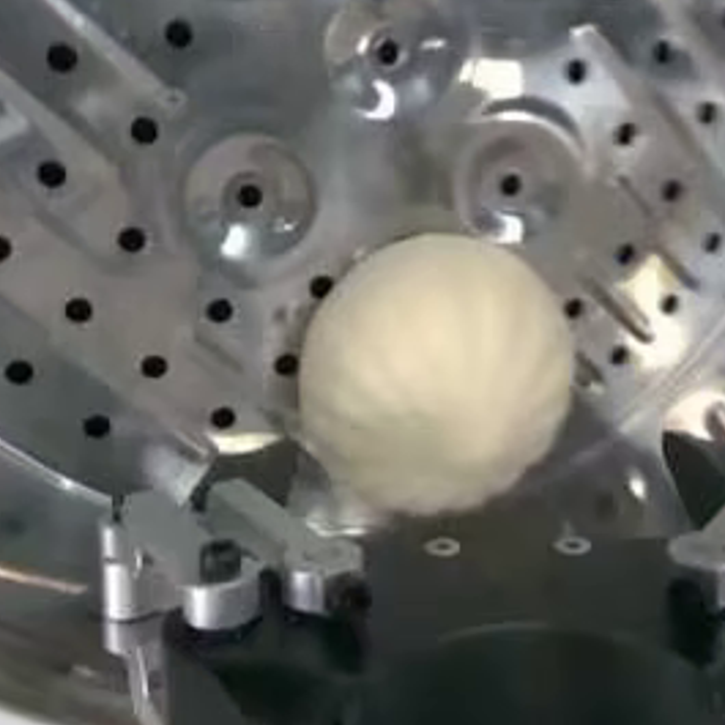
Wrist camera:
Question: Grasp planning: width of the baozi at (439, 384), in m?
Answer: That'd be about 0.08 m.

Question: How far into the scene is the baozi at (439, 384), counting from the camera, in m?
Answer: 0.22 m.

